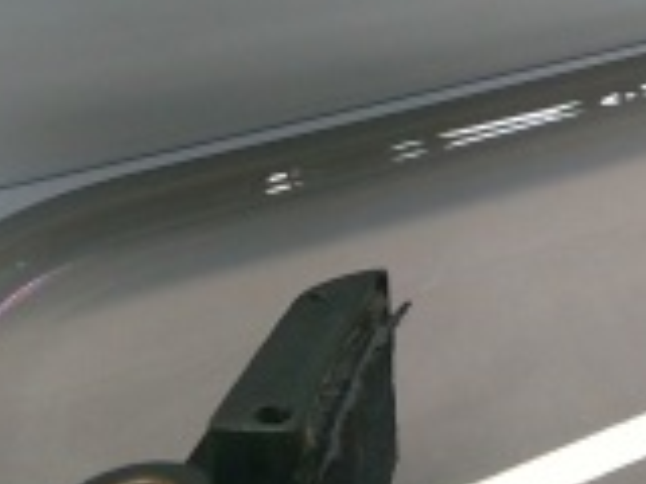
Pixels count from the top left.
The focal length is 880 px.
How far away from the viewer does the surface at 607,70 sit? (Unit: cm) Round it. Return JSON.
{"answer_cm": 16}

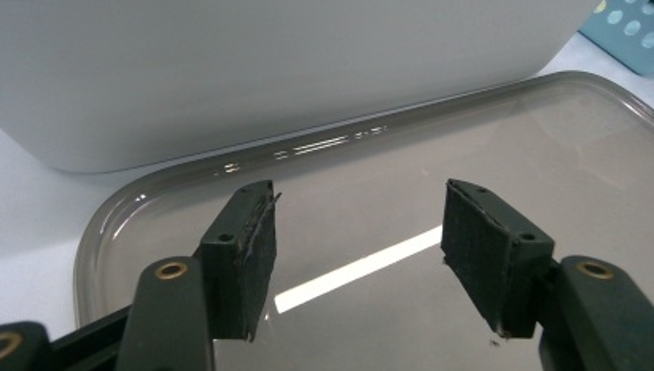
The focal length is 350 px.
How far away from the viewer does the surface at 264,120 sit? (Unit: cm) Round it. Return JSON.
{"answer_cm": 15}

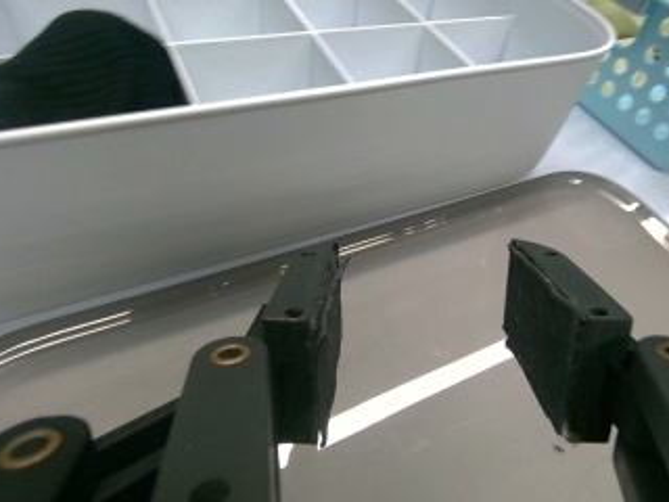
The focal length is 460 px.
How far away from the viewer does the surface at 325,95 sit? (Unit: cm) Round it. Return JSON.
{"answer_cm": 14}

